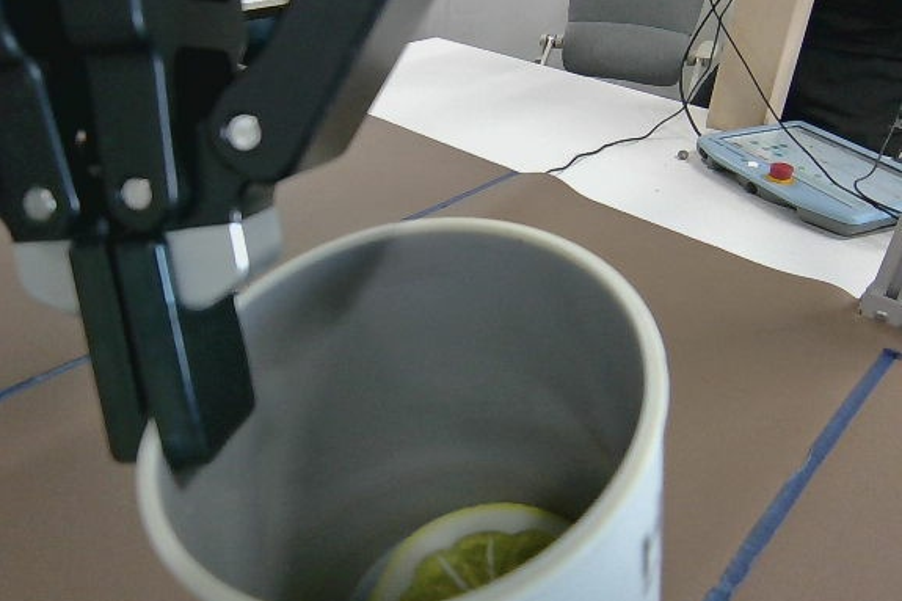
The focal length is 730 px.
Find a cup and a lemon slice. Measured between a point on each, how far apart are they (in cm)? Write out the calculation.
Cup: at (447, 364), depth ≈ 17.1 cm
Lemon slice: at (465, 550), depth ≈ 17.4 cm
Offset across the image ≈ 4.5 cm
Depth offset = 17.4 - 17.1 = 0.3 cm
Total distance = √(offset across the image² + depth offset²) = √(4.5² + 0.3²) = 4.5 cm
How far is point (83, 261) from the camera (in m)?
0.13
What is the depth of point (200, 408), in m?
0.12
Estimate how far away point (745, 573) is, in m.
0.38
